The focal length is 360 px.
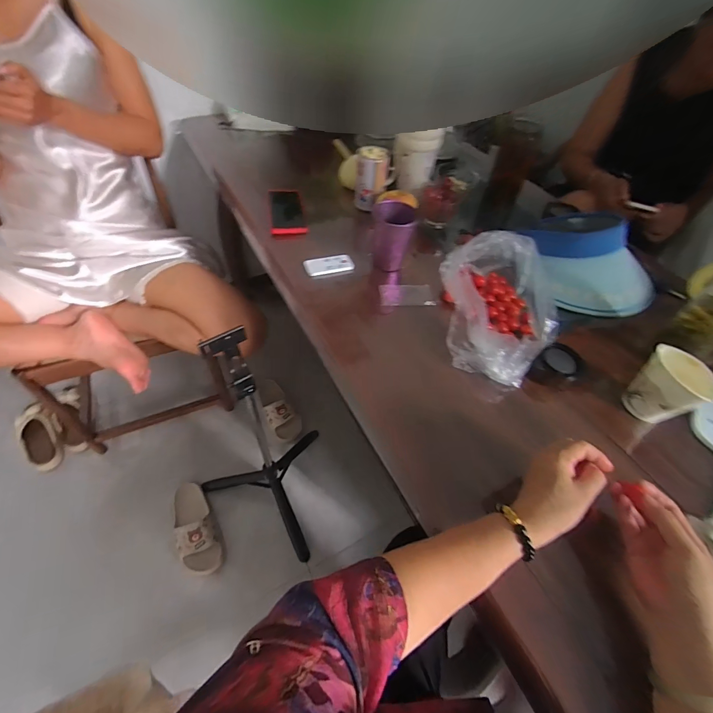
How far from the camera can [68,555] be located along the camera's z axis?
107.7 cm

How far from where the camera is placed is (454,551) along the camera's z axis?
1.143 ft

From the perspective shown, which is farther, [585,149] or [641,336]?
[585,149]

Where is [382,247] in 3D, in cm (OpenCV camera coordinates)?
(4.7, -19.8, 66.4)

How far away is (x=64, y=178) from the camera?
0.796 metres

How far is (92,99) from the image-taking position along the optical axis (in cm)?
78.5

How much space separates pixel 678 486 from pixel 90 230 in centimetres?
119.2

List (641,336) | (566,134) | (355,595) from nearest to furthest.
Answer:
1. (355,595)
2. (641,336)
3. (566,134)

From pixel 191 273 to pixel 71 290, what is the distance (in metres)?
0.297

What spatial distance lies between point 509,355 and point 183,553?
980 mm

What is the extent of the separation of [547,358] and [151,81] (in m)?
1.313

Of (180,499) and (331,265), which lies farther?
(180,499)

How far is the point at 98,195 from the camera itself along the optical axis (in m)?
0.839

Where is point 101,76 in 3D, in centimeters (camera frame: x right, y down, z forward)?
(-54.6, -60.2, 78.1)

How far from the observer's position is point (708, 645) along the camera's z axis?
0.310m

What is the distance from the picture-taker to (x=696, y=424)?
53.3 centimetres

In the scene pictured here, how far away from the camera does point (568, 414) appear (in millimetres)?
533

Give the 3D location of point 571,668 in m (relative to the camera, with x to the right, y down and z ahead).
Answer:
(0.205, 0.297, 0.347)

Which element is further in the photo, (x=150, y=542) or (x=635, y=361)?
(x=150, y=542)

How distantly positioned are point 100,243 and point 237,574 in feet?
3.065

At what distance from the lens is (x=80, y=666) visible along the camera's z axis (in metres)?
0.967

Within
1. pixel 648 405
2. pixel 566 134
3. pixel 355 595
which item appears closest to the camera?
pixel 355 595

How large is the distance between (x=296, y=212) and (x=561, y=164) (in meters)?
0.937
